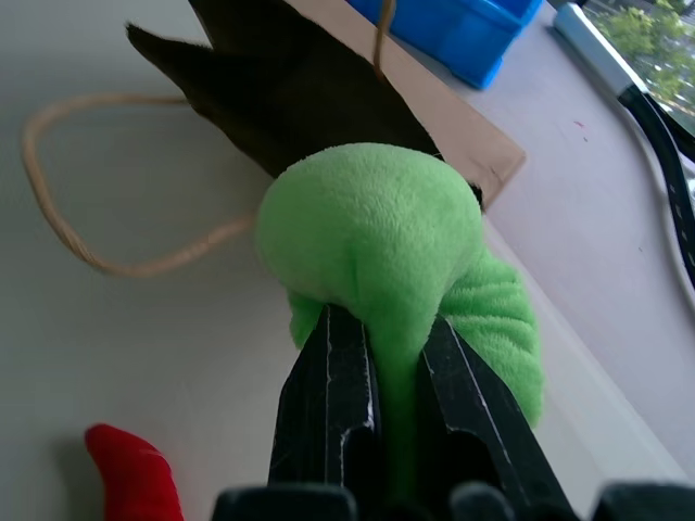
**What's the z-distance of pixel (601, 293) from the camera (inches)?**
Pixel (601, 293) sits about 13.7in away.

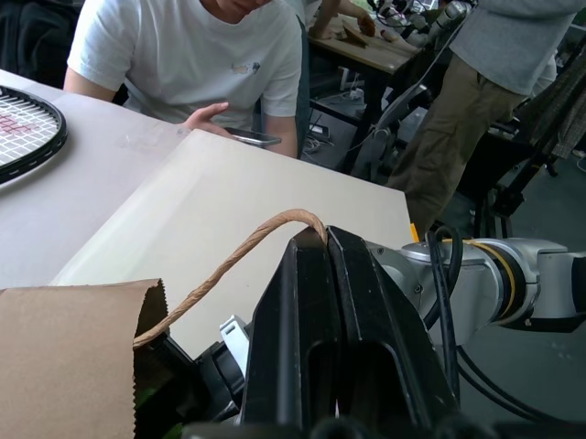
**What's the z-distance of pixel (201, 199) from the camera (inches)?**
Pixel (201, 199) sits about 18.5in away.

